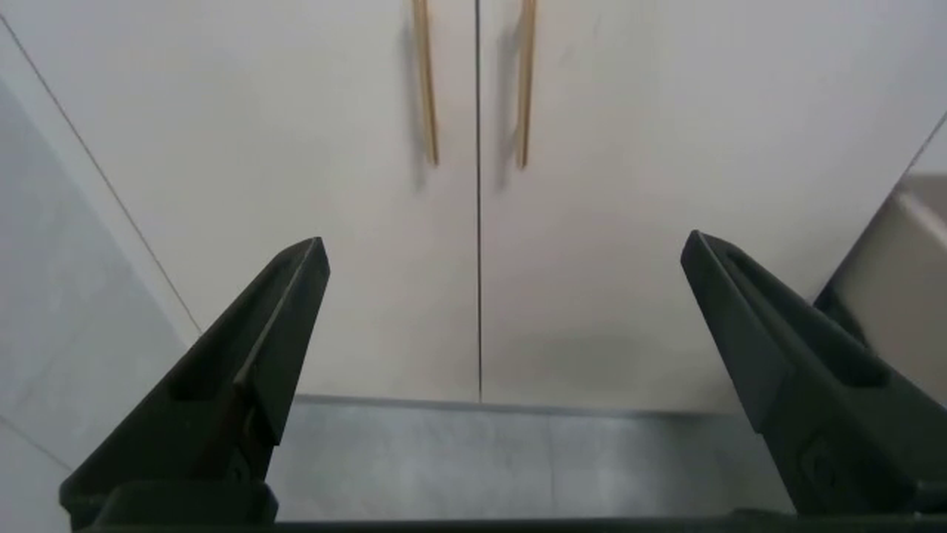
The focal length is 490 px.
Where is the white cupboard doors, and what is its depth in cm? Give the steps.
Pixel: (622, 178)
Edges: (483, 206), (879, 206)
Apparent span = 879 - 483 = 396 px
Actual span ≈ 36.7 cm
Depth = focal length · actual span / apparent span = 490 · 36.7 / 396 = 45.4 cm
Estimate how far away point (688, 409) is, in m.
0.693
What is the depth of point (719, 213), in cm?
45.4
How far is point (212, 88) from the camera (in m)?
0.396
